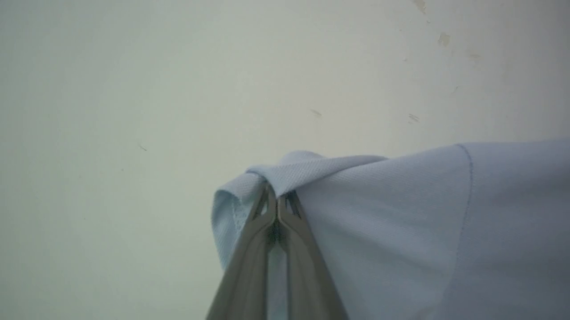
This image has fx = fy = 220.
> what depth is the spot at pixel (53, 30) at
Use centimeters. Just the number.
26.6
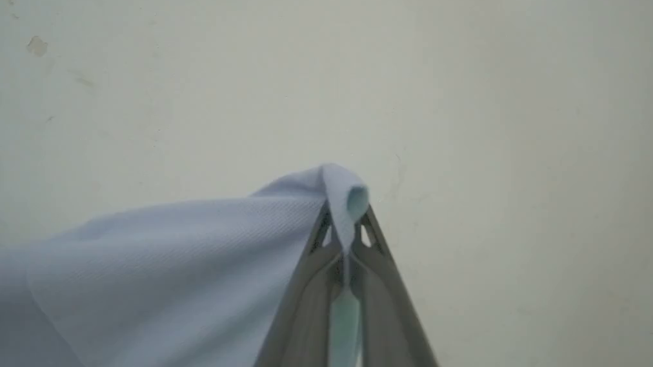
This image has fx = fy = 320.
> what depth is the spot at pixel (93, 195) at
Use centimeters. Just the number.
31.1
